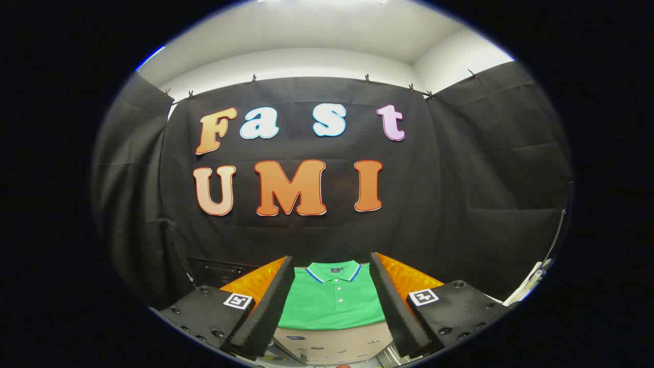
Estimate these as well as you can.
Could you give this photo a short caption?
Gripper facing a green polo shirt
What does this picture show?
A fisheye view shows a gripper's two jaws in front of a green collared shirt, with colorful letters spelling "Fast UMI" on a black curtain behind.
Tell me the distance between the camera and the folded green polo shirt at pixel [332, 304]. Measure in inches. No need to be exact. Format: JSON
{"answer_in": 12}
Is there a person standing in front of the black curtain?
No, nobody is standing in front of the curtain.
